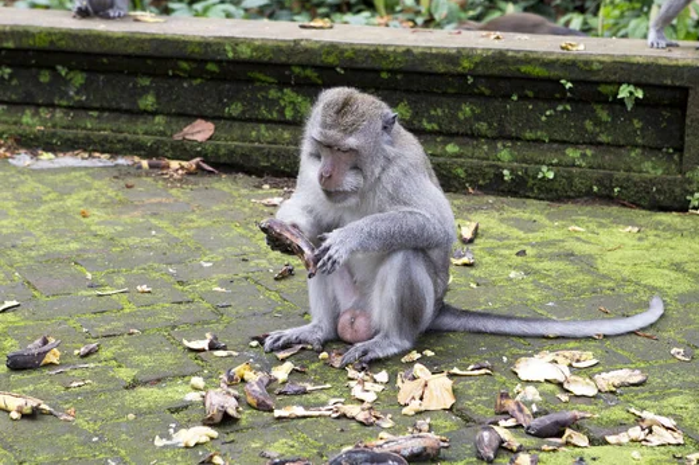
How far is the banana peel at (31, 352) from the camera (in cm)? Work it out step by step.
Endpoints: (6, 358), (58, 346)
Physical span ≈ 19.1 cm
Span in the image = √((58 − 6)² + (358 − 346)²) = 53 px
Focal length ≈ 1200 px
Depth = focal length × physical span / span in the image = 1200 × 19.1 / 53 = 432.5 cm
